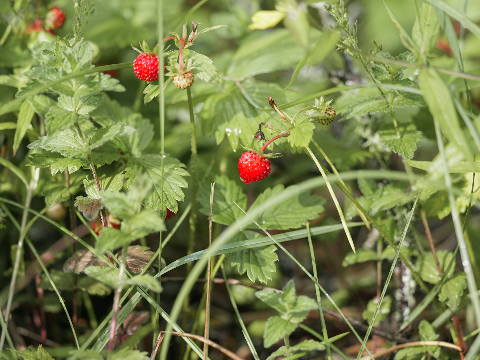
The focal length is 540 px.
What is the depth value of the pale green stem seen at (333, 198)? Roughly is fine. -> Roughly 20 centimeters.
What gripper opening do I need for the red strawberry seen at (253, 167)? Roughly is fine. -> roughly 1 centimeter
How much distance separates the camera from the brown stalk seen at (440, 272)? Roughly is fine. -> 22 centimeters.
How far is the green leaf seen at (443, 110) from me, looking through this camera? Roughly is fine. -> Roughly 17 centimeters from the viewpoint.
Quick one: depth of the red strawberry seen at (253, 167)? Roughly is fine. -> It's about 20 centimeters away.
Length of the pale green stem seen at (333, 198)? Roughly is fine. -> Around 4 centimeters, longest side.
